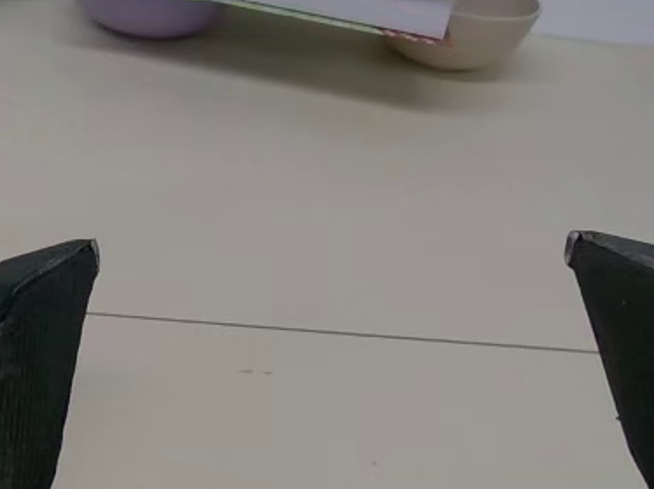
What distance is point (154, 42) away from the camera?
478mm

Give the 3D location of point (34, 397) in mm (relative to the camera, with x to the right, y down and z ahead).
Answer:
(-33, 17, 77)

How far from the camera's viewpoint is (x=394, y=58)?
52.7cm

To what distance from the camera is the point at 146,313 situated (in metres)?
0.267

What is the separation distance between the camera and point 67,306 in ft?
0.290

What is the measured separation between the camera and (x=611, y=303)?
3.80 inches

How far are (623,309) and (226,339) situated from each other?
0.191 metres

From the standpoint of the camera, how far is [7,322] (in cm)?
7.0

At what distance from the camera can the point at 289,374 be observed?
0.849 feet

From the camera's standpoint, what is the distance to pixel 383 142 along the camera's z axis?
0.424 m

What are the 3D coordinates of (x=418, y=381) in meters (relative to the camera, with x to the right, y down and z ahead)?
(0.034, 0.052, 0.271)

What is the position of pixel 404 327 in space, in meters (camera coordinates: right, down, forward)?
(0.032, 0.034, 0.295)

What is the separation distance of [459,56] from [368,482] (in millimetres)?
364

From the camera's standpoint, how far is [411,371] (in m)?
0.276

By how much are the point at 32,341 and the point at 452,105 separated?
439 millimetres

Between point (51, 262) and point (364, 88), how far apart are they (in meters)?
0.418
